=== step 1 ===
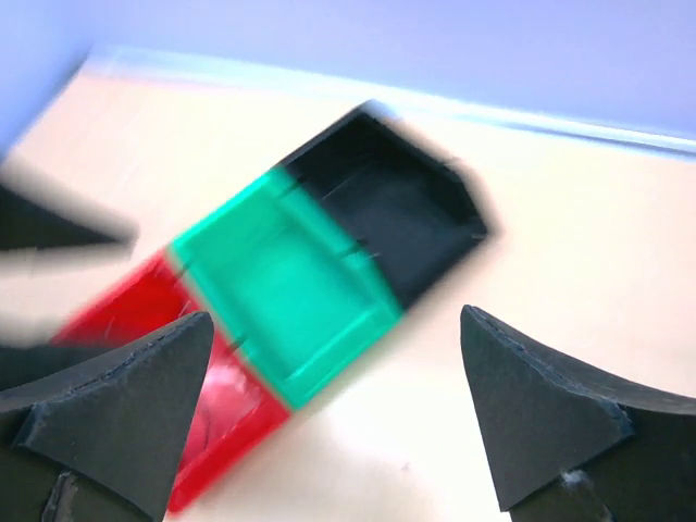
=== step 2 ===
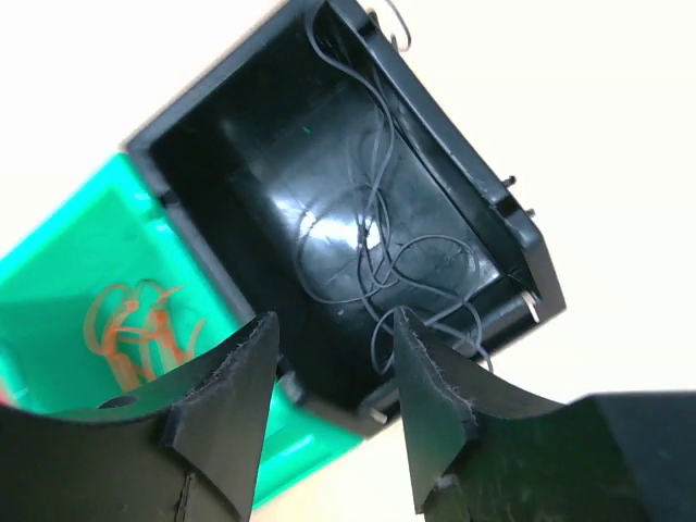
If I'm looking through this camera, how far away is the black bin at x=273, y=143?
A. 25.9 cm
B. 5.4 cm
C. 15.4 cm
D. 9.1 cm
A
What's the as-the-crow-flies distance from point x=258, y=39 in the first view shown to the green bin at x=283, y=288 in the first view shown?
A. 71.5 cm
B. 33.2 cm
B
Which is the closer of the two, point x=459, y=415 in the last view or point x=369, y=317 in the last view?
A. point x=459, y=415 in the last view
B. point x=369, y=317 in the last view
A
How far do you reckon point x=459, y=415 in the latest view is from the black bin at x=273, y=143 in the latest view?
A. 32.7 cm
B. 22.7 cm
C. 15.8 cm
B
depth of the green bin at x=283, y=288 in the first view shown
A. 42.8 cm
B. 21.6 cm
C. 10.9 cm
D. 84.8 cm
A
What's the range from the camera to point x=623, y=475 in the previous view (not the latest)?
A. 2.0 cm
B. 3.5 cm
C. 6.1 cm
C
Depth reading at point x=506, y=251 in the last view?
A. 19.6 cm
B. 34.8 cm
A
